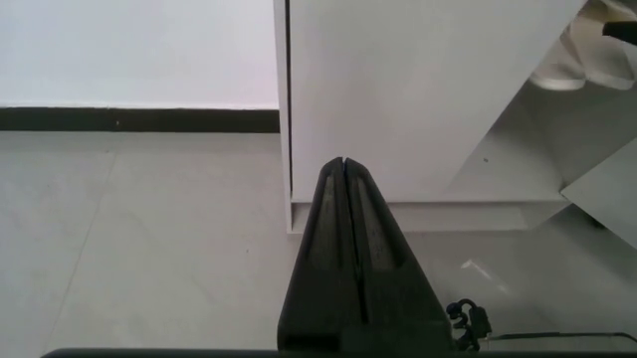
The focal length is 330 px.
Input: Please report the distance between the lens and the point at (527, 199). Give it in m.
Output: 0.593 metres.
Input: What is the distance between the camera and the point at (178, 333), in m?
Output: 0.586 metres.
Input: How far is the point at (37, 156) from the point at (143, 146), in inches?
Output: 9.2 inches.
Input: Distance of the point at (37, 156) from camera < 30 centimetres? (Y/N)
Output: N.
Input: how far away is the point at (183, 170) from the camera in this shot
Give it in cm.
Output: 73.5 centimetres.
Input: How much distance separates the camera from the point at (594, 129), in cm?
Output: 53.1 centimetres.
